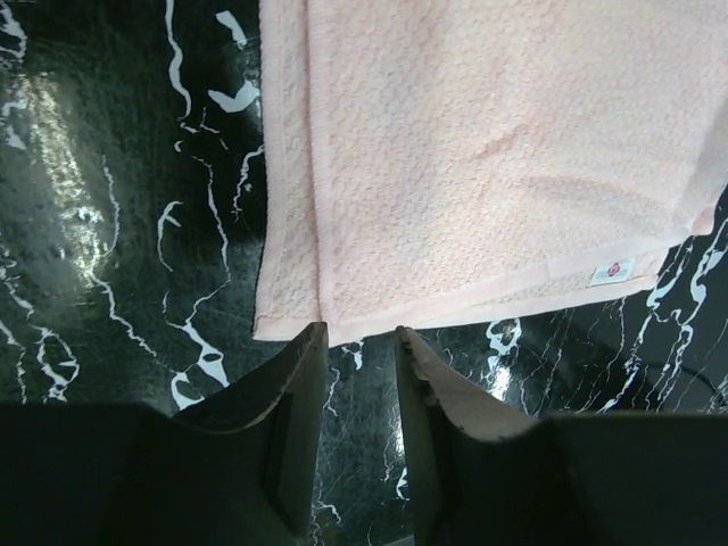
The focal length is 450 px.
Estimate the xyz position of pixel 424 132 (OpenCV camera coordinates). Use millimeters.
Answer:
(23, -57, 174)

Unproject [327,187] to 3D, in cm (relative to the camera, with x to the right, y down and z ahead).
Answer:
(-1.5, -3.5, 17.0)

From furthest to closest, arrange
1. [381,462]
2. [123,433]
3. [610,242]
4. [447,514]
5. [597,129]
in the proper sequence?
[381,462] > [610,242] > [597,129] > [447,514] > [123,433]

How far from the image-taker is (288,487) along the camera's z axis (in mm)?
74

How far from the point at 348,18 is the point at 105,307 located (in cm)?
13.5

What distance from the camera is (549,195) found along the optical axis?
0.689 ft

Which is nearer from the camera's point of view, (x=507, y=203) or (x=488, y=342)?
(x=507, y=203)

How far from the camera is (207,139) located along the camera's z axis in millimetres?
150

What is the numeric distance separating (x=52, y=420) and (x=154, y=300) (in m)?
0.148

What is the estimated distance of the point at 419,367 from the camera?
0.102m

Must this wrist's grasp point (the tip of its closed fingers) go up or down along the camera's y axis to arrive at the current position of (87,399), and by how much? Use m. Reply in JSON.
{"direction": "down", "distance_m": 0.031}

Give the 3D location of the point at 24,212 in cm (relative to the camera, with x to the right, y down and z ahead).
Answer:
(-10.9, -2.1, 14.0)

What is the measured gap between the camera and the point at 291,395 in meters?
0.085

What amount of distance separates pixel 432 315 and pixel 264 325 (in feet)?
0.271

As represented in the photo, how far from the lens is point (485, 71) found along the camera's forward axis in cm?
17.1

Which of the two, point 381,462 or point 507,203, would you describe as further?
point 381,462

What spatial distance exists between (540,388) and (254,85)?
258mm

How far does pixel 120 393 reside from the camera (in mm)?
183

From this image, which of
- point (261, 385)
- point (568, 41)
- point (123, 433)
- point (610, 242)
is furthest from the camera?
point (610, 242)

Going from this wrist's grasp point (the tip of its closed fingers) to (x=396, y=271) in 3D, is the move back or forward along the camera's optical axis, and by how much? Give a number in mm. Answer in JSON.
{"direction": "forward", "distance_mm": 49}

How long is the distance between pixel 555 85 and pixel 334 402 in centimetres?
18.2

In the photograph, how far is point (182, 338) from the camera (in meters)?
0.182

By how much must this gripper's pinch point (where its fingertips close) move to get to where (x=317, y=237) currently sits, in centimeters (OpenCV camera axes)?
(-1.7, -3.6, 3.1)

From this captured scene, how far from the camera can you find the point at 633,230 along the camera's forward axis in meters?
0.245

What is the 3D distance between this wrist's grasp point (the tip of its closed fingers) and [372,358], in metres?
0.081

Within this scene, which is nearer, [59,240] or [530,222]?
[59,240]
